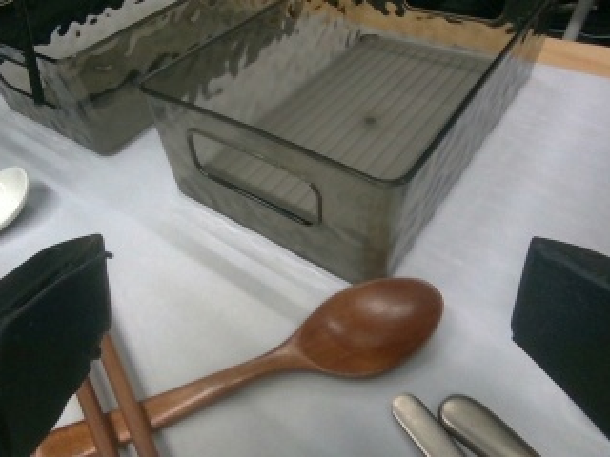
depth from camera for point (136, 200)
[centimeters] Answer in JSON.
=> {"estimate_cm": 26.5}
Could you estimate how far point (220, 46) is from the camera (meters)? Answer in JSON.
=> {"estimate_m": 0.254}
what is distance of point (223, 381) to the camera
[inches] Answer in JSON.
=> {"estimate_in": 6.9}
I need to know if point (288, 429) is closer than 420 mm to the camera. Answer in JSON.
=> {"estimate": true}
